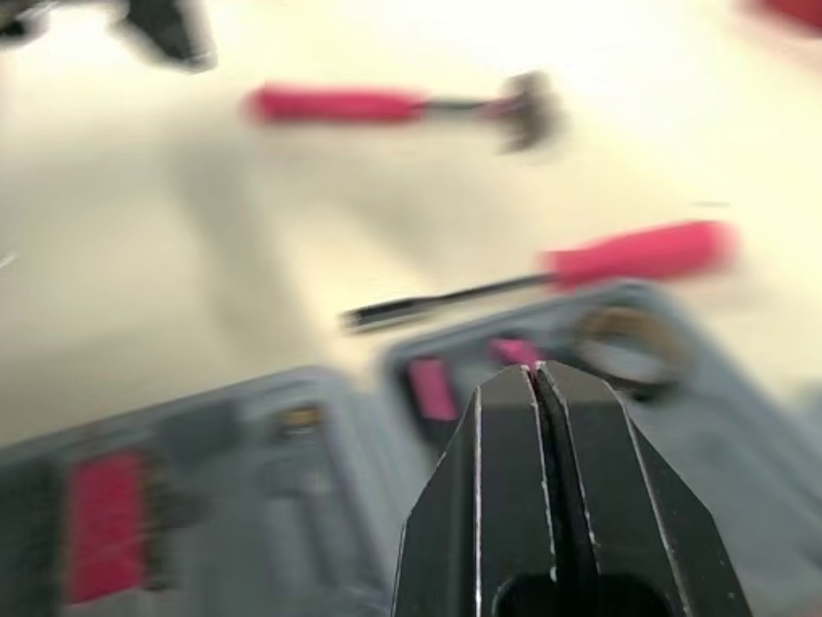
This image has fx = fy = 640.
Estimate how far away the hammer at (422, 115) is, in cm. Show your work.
Real size ≈ 17.6 cm
Edges: (266, 122), (548, 110)
Size in pixels = √((548 - 266)² + (122 - 110)²) = 282 px
Distance from the camera = focal length · real size / size in pixels = 640 · 17.6 / 282 = 39.9 cm
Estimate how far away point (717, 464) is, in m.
0.207
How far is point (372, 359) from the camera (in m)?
0.247
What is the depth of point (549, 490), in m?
0.067
